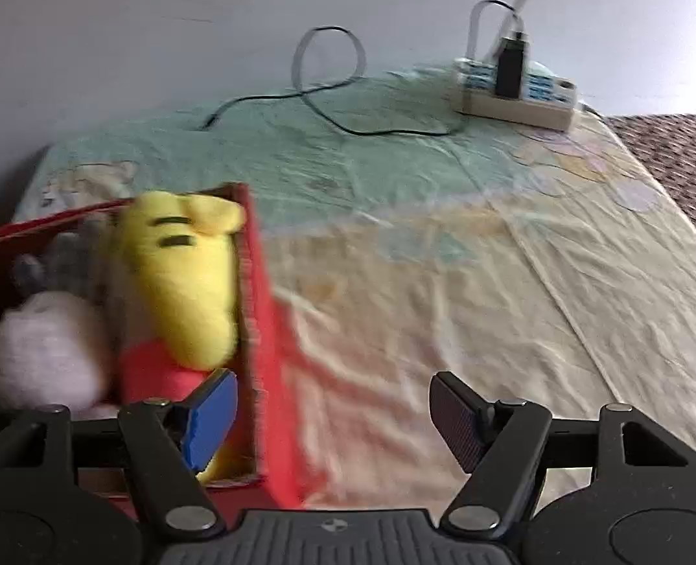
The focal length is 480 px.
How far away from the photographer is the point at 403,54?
63.7 centimetres

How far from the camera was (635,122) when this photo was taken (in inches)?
30.43

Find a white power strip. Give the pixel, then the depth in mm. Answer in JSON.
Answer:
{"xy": [520, 107], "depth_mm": 529}

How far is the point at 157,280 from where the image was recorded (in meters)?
0.202

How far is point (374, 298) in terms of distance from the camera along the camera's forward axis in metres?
0.391

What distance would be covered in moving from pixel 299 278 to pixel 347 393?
4.66 inches

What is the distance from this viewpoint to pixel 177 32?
545 millimetres

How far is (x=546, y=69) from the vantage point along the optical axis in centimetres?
66.8

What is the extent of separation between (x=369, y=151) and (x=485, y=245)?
0.595 feet

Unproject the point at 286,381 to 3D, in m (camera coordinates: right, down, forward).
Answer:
(-0.044, 0.071, 0.342)

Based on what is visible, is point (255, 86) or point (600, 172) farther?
point (255, 86)

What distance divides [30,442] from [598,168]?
0.564 metres

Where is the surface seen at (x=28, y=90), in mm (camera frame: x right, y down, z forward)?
(-455, -270, 539)

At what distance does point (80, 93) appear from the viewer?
56.9cm

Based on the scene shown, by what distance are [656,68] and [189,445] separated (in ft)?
3.217

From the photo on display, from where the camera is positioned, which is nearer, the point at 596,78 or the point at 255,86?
the point at 255,86

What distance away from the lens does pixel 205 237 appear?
0.733 ft

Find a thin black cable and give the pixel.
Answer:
(350, 130)

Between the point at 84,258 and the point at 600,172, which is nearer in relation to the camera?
the point at 84,258
